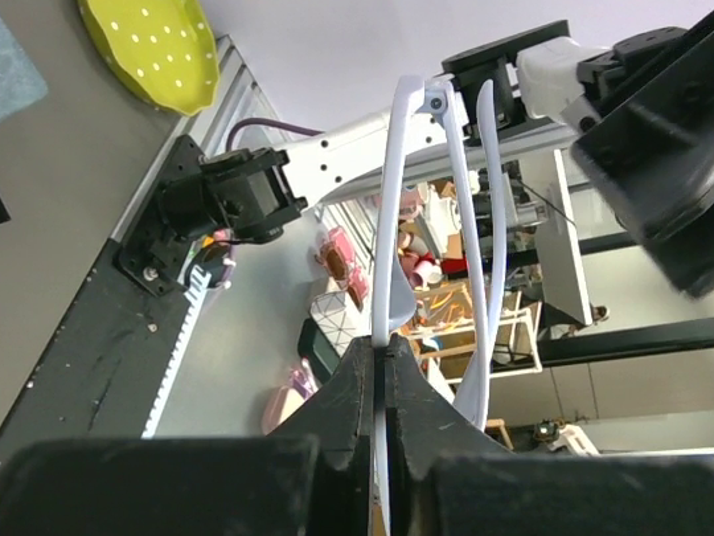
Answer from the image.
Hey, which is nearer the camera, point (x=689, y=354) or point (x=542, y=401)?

Point (x=689, y=354).

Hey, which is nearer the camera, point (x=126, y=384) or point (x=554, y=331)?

Point (x=126, y=384).

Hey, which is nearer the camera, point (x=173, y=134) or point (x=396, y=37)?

Point (x=173, y=134).

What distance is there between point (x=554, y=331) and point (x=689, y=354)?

102.2 centimeters.

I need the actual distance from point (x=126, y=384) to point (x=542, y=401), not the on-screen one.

445.1 centimeters.

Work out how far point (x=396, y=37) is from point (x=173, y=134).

32.5 centimeters.

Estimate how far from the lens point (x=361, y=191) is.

91.6 centimeters.

